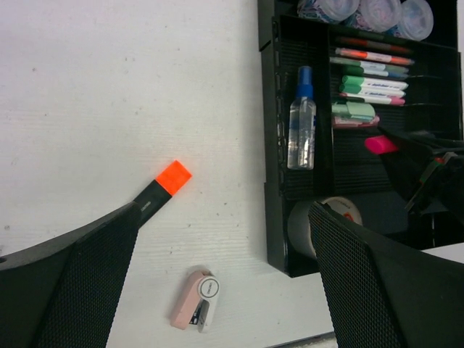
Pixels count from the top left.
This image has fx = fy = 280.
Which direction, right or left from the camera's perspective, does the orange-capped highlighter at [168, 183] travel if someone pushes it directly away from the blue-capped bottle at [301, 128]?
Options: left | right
left
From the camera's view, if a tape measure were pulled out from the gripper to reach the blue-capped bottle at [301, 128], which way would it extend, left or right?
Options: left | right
right
